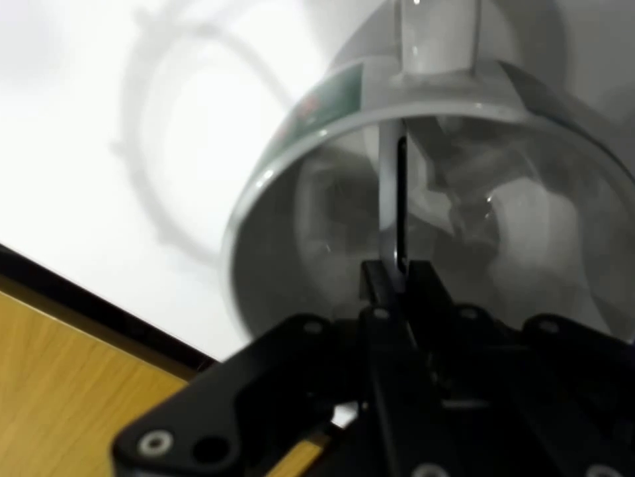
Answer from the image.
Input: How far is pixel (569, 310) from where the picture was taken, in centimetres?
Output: 17.2
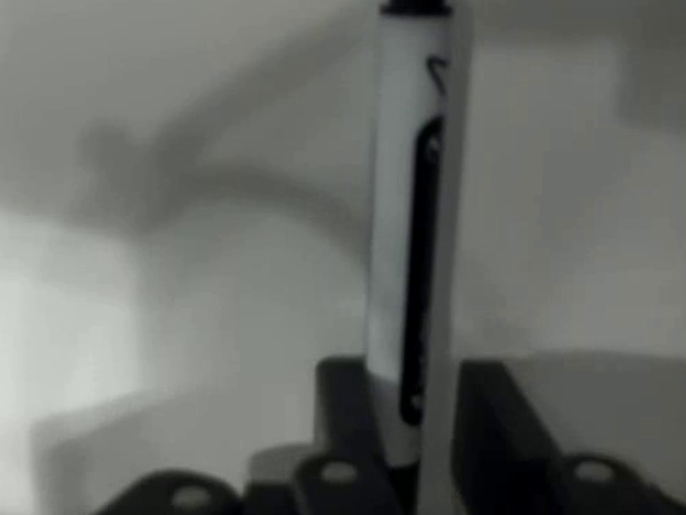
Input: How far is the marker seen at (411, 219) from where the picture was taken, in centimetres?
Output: 15.7
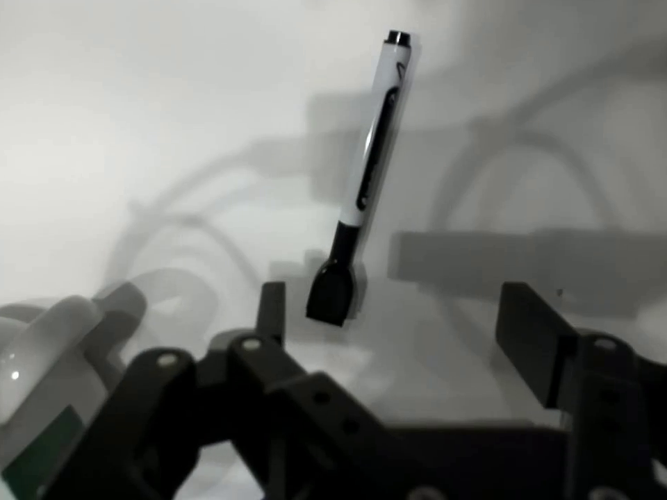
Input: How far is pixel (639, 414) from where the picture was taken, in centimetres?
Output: 9.4
